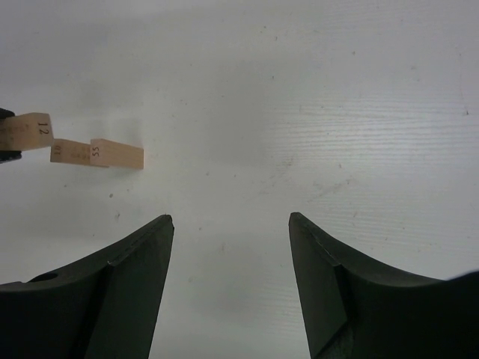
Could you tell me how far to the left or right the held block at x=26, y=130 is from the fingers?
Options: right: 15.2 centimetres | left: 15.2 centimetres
left: 15.2 centimetres
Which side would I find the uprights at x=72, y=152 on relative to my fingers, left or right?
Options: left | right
left
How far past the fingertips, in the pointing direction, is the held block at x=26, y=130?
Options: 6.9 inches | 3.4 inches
3.4 inches
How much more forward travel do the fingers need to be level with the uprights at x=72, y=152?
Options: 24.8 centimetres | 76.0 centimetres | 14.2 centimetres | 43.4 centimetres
14.2 centimetres
